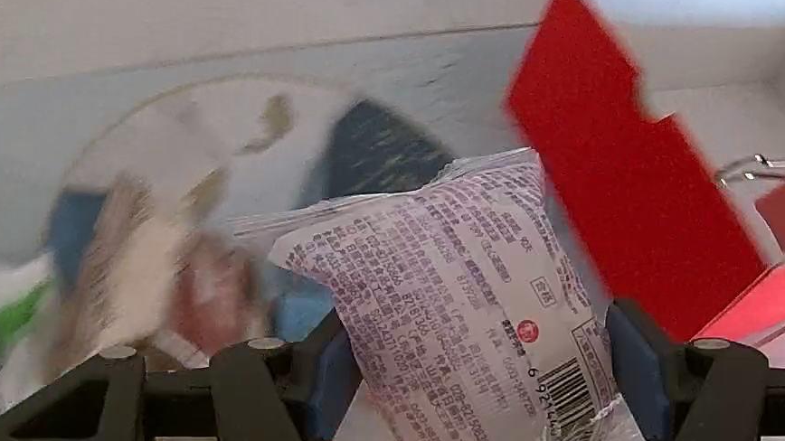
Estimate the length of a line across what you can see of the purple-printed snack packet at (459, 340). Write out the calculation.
True span ≈ 5.1 cm
Opposite edges: (364, 381), (586, 287)
Span in pixels = sqrt((586 - 364)^2 + (381 - 287)^2) = 241 px
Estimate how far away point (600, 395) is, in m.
0.134
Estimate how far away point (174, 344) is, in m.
0.236
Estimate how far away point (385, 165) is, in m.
0.390
